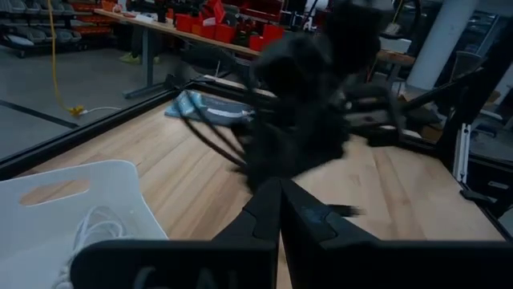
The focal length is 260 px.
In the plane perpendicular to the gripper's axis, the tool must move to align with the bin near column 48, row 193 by 10.9 in to the left and 4.3 in down.
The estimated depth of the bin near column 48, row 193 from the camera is 12.8 in.
